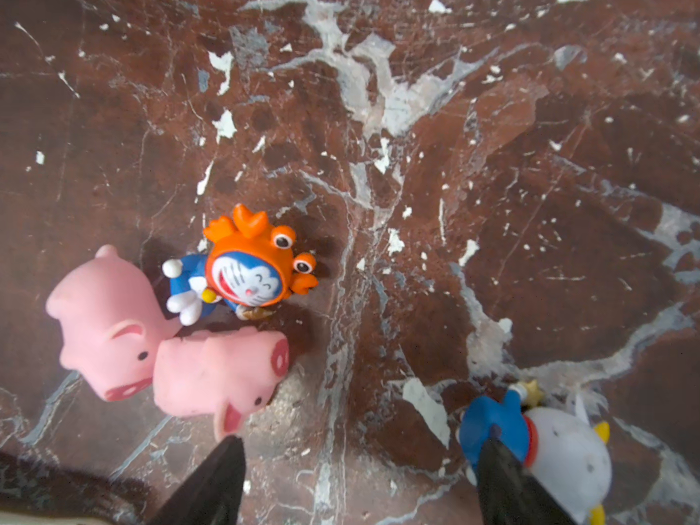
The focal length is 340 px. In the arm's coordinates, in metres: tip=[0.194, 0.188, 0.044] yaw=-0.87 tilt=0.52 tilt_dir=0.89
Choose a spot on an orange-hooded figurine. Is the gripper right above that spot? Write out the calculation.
Orange-hooded figurine: pixel (253, 269)
Spot straight below the gripper: (363, 402)
Gap right in the image ≈ -0.032 m
Gap up in the image ≈ 0.048 m
Image right, in the arm's axes = (cos(yaw), sin(yaw)) = (cos(-0.87), sin(-0.87)) = (0.645, -0.764)
Image up, in the arm's axes = (-sin(yaw), cos(yaw)) = (0.764, 0.645)
Move = gap right × image right + gap up × image up = -0.032 × (0.645, -0.764) + 0.048 × (0.764, 0.645) = (0.016, 0.055) m
Goal = tip + move = (0.194, 0.188) + (0.016, 0.055) = (0.210, 0.243) m
Distance to move = √(0.016² + 0.055²) = 0.057 m
Lined up (within 0.02 m)? 0.057 ≥ 0.02, so no
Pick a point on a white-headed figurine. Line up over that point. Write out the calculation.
White-headed figurine: pixel (567, 455)
Spot straight below the gripper: (363, 402)
Gap right in the image ≈ 0.064 m
Gap up in the image ≈ -0.004 m
Image right, in the arm's axes = (cos(yaw), sin(yaw)) = (cos(-0.87), sin(-0.87)) = (0.645, -0.764)
Image up, in the arm's axes = (-sin(yaw), cos(yaw)) = (0.764, 0.645)
Move = gap right × image right + gap up × image up = 0.064 × (0.645, -0.764) + (-0.004) × (0.764, 0.645) = (0.038, -0.051) m
Goal = tip + move = (0.194, 0.188) + (0.038, -0.051) = (0.232, 0.137) m
Distance to move = √(0.038² + (-0.051)²) = 0.064 m
Lined up before the move (within 0.02 m)? 0.064 ≥ 0.02, so no
